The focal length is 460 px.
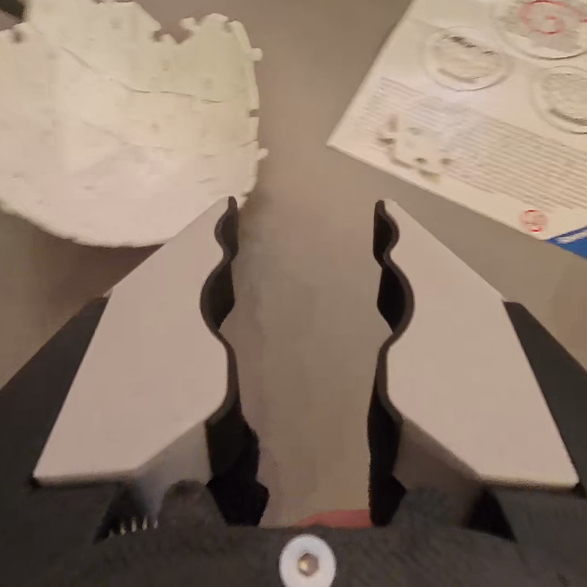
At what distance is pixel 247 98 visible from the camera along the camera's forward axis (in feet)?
0.688

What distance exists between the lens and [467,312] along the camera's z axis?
0.090 m

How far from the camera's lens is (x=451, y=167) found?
0.232 meters

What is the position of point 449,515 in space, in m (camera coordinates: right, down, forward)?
(0.020, 0.028, 0.062)

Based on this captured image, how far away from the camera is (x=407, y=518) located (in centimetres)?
6.0

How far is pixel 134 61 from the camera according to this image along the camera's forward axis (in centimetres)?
21.8

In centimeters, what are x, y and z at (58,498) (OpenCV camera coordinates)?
(-3.0, 2.6, 6.4)

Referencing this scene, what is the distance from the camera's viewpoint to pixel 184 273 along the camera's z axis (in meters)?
0.100

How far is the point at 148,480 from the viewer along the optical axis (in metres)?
0.067

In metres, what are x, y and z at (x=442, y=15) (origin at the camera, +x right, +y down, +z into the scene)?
(0.090, -0.168, 0.259)

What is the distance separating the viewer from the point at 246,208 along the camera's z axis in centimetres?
23.1

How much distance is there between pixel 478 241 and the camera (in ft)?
0.728
